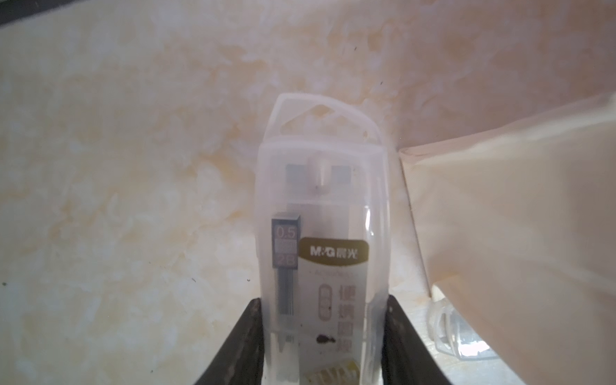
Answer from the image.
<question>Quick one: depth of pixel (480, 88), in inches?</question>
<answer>7.5 in.</answer>
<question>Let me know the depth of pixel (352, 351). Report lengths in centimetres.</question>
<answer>8.0 cm.</answer>
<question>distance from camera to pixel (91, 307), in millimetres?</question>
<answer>234 mm.</answer>
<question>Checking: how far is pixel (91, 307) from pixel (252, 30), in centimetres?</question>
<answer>28.7 cm.</answer>
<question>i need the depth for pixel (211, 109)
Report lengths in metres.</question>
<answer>0.218 m.</answer>
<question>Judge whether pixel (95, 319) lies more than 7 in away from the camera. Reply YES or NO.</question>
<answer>YES.</answer>
